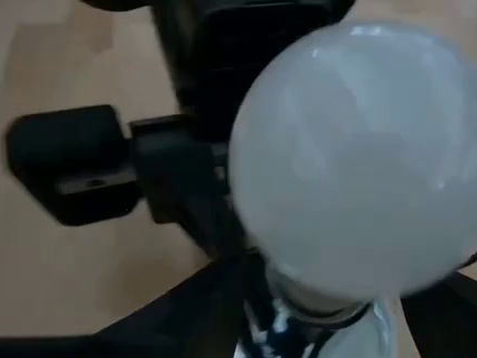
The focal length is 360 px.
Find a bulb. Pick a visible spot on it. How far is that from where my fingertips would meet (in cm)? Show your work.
Where the fingertips would meet: pixel (322, 260), depth ~ 10.9 cm
Bulb: pixel (369, 148), depth ~ 6.0 cm
Ahead = object depth - fingertip depth = 6.0 - 10.9 = -4.9 cm
Right of the fingertips ~ 0.3 cm
Down from the fingertips ~ -2.7 cm
Straight-line distance = sqrt(ahead**2 + right**2 + down**2) = sqrt((-4.9)**2 + 0.3**2 + (-2.7)**2) = 5.6 cm
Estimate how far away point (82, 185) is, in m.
0.14
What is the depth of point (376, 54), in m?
0.06
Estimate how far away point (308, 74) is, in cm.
6.3
